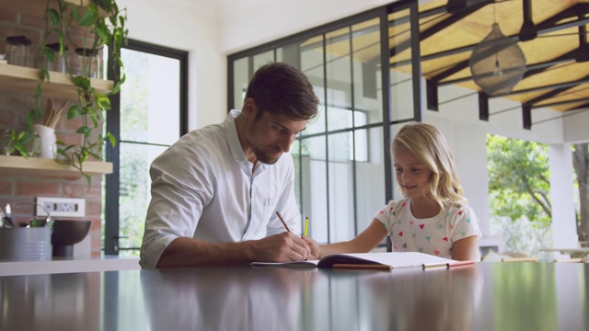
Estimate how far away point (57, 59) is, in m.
3.000
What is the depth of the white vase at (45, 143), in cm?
293.9
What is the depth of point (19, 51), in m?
2.895
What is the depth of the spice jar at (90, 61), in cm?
306.6
